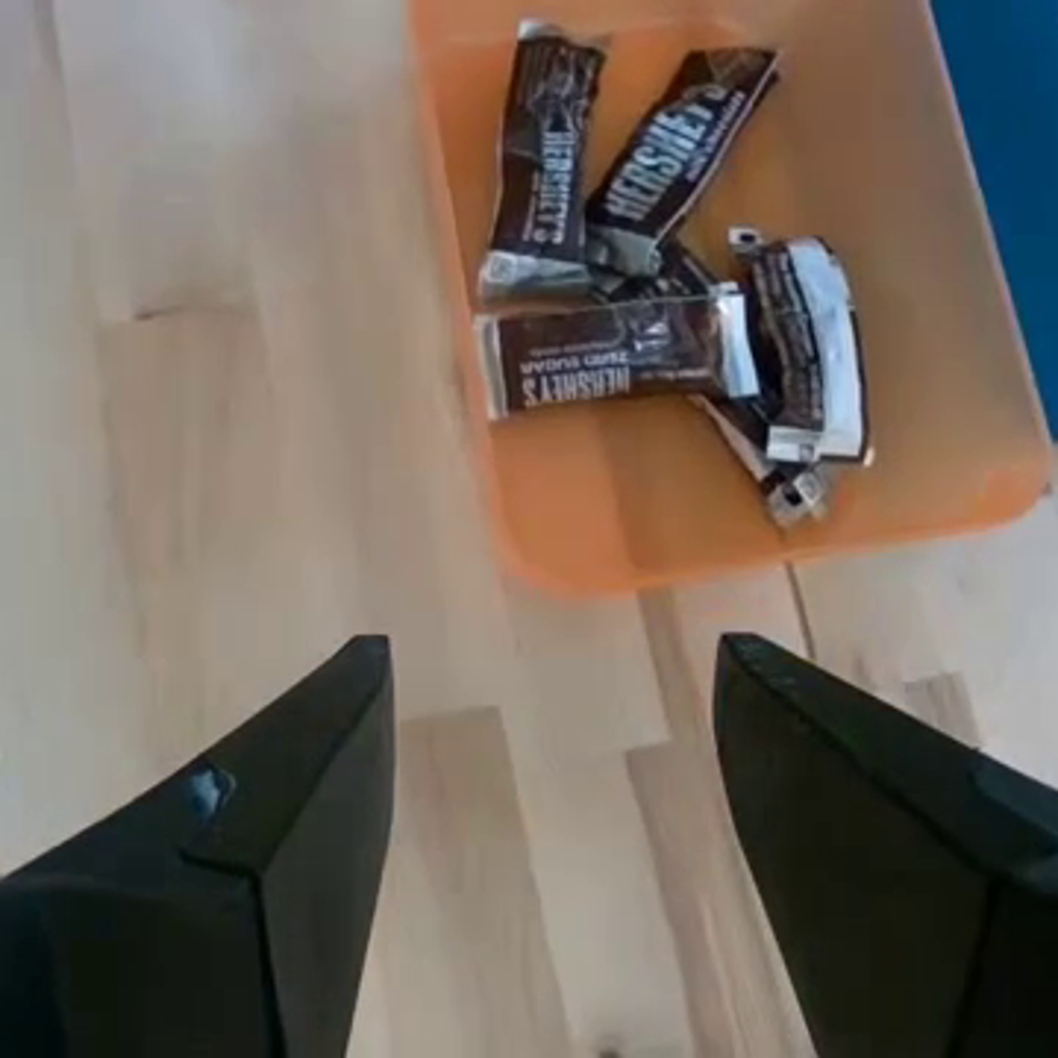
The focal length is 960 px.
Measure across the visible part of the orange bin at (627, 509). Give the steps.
True size ≈ 13.4 cm
Opposite edges: (458, 306), (985, 216)
Size in pixels = √((985 − 458)² + (306 − 216)²) = 535 px
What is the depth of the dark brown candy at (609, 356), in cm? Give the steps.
True size ≈ 7.1 cm
Opposite edges: (485, 372), (747, 339)
Size in pixels = √((747 − 485)² + (372 − 339)²) = 264 px
Depth = focal length × true size / size in pixels = 960 × 7.1 / 264 = 25.8 cm
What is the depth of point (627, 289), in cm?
26.9
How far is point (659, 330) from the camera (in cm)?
25.4
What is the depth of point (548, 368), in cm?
25.6
